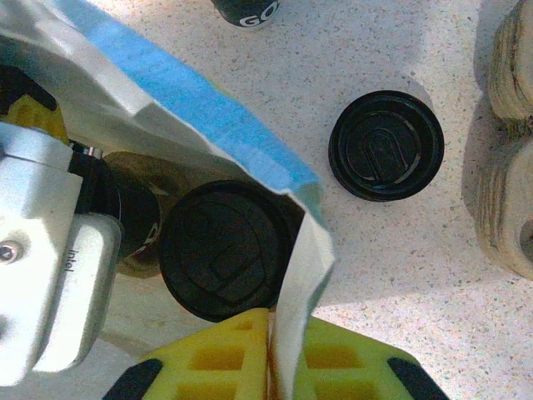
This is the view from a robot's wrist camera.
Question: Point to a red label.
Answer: I'd need a view that shows the red label, and this one doesn't.

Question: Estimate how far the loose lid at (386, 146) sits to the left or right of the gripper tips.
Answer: right: 10.0cm

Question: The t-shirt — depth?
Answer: This photo doesn't show any t-shirt.

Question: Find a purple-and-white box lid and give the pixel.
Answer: I'd need a view that shows the purple-and-white box lid, and this one doesn't.

